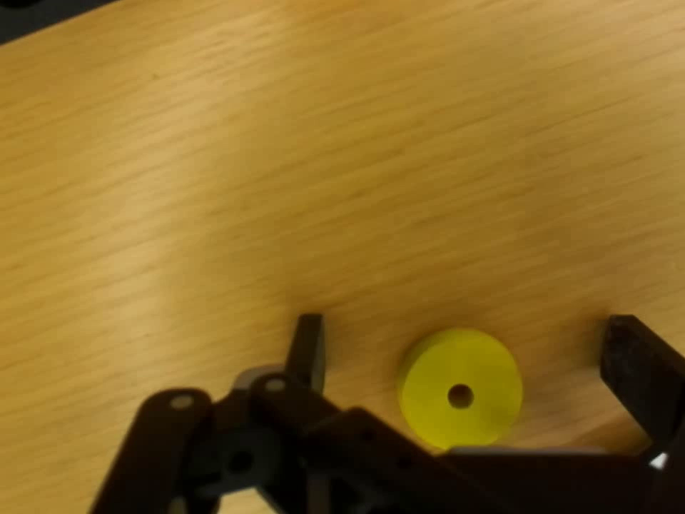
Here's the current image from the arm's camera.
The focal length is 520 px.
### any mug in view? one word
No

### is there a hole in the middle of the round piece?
Yes, a small one.

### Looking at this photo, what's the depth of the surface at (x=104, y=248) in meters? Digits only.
0.159

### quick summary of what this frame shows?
A dark gripper with its fingers open around a yellow round piece on a light wood-grain surface.

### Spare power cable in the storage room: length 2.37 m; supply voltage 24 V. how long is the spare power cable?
The spare power cable is 2.37 m long.

